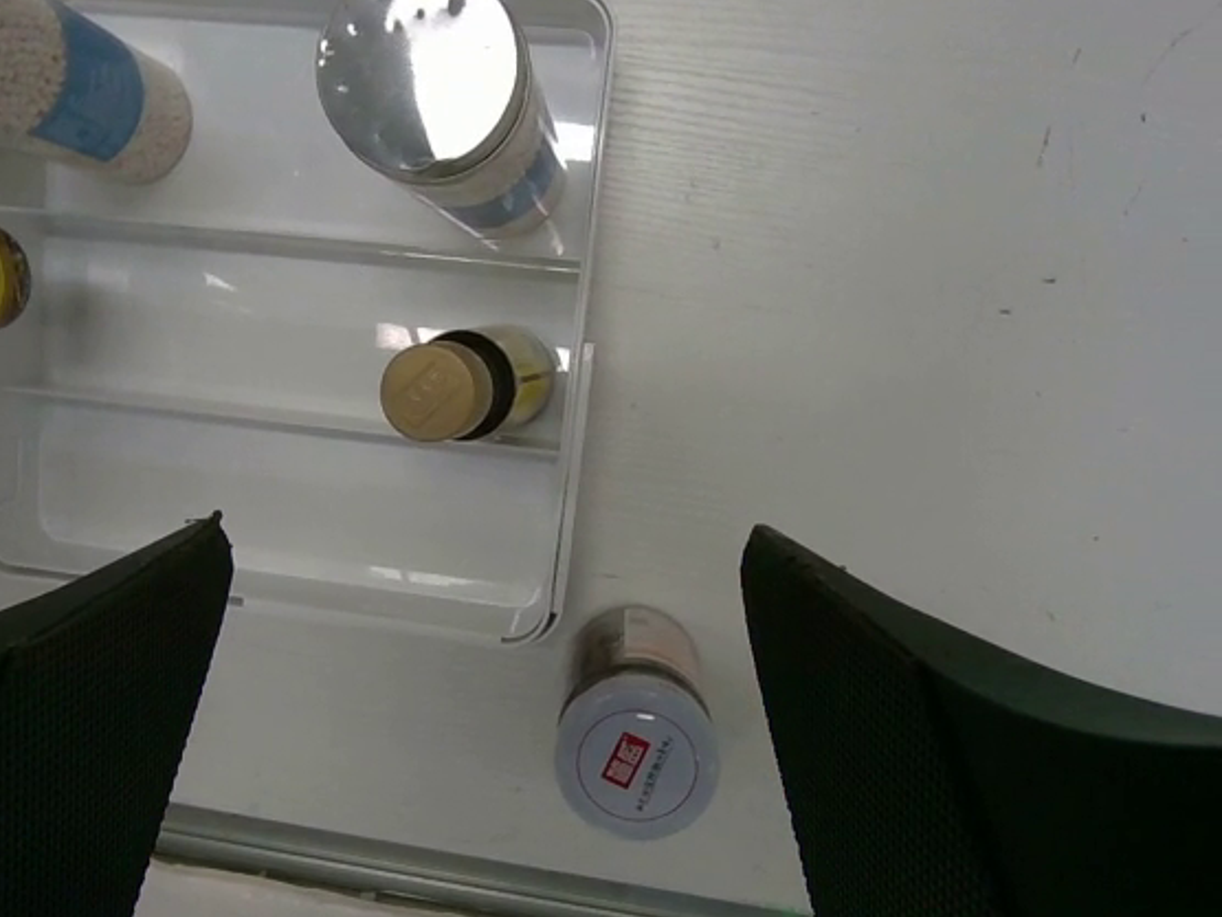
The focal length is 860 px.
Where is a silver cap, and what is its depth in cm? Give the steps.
Pixel: (423, 53)
Opposite edges: (331, 117), (510, 20)
Size in pixels = √((510 - 331)² + (117 - 20)²) = 204 px
Real size ≈ 5.5 cm
Distance from the camera = focal length · real size / size in pixels = 860 · 5.5 / 204 = 23.2 cm
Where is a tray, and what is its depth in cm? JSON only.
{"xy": [218, 317], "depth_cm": 40.5}
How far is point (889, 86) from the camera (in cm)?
36.4
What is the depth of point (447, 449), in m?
0.400
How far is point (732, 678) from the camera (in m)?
0.407
